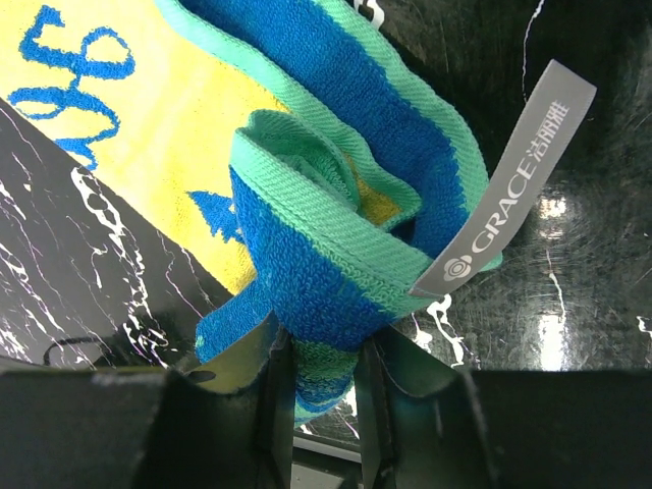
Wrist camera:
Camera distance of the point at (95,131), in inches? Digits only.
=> 7.1
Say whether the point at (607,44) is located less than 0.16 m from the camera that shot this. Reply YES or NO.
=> YES
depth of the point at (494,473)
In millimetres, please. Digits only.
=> 30
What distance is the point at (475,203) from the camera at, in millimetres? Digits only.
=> 109
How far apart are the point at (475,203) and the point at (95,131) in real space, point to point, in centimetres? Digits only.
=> 16.8
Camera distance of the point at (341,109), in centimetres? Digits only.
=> 12.8
